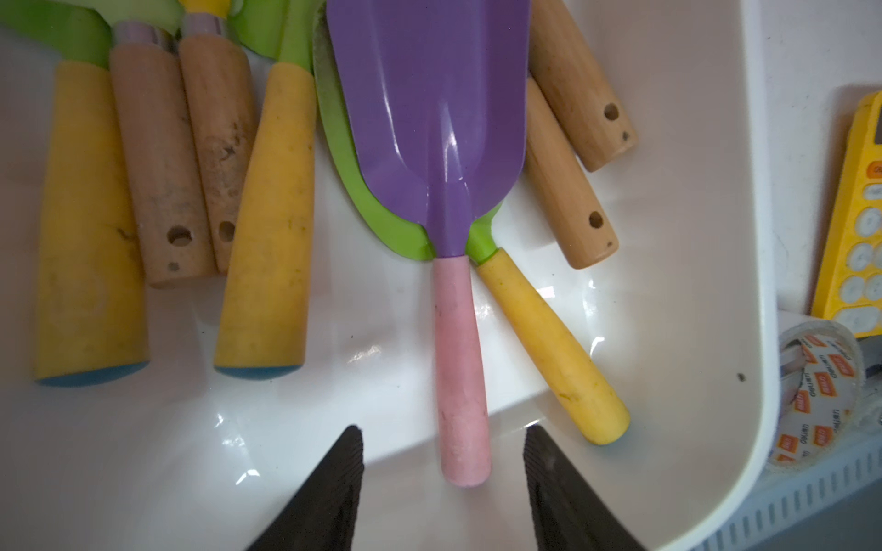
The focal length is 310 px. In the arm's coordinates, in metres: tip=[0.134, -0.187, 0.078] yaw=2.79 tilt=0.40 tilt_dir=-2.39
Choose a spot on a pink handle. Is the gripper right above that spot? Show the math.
Pink handle: at (463, 429)
Going straight down, the gripper lands at: (418, 361)
Error right in the picture ≈ 0.017 m
Error up in the picture ≈ -0.020 m
Picture right, in the arm's axes = (cos(yaw), sin(yaw)) = (cos(2.79), sin(2.79)) = (-0.939, 0.344)
Picture up, in the arm's axes = (-sin(yaw), cos(yaw)) = (-0.344, -0.939)
Move = error right * picture right + error up * picture up = 0.017 * (-0.939, 0.344) + (-0.020) * (-0.344, -0.939) = (-0.009, 0.025) m
Goal = tip + move = (0.134, -0.187) + (-0.009, 0.025) = (0.125, -0.162) m
Distance to move = sqrt((-0.009)^2 + 0.025^2) = 0.027 m
Lined up (within 0.02 m)? 0.027 >= 0.02, so no
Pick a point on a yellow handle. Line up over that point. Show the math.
Yellow handle: at (583, 391)
Going straight down, the gripper lands at: (418, 361)
Error right in the picture ≈ 0.071 m
Error up in the picture ≈ -0.006 m
Picture right, in the arm's axes = (cos(yaw), sin(yaw)) = (cos(2.79), sin(2.79)) = (-0.939, 0.344)
Picture up, in the arm's axes = (-sin(yaw), cos(yaw)) = (-0.344, -0.939)
Move = error right * picture right + error up * picture up = 0.071 * (-0.939, 0.344) + (-0.006) * (-0.344, -0.939) = (-0.065, 0.030) m
Goal = tip + move = (0.134, -0.187) + (-0.065, 0.030) = (0.069, -0.157) m
Distance to move = sqrt((-0.065)^2 + 0.030^2) = 0.072 m
Lined up to begin with (within 0.02 m)? 0.072 >= 0.02, so no
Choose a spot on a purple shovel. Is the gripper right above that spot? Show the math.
Purple shovel: at (430, 58)
Going straight down, the gripper lands at: (418, 361)
Error right in the picture ≈ 0.002 m
Error up in the picture ≈ 0.121 m
Picture right, in the arm's axes = (cos(yaw), sin(yaw)) = (cos(2.79), sin(2.79)) = (-0.939, 0.344)
Picture up, in the arm's axes = (-sin(yaw), cos(yaw)) = (-0.344, -0.939)
Move = error right * picture right + error up * picture up = 0.002 * (-0.939, 0.344) + 0.121 * (-0.344, -0.939) = (-0.044, -0.113) m
Goal = tip + move = (0.134, -0.187) + (-0.044, -0.113) = (0.090, -0.300) m
Distance to move = sqrt((-0.044)^2 + (-0.113)^2) = 0.121 m
Lined up (within 0.02 m)? 0.121 >= 0.02, so no
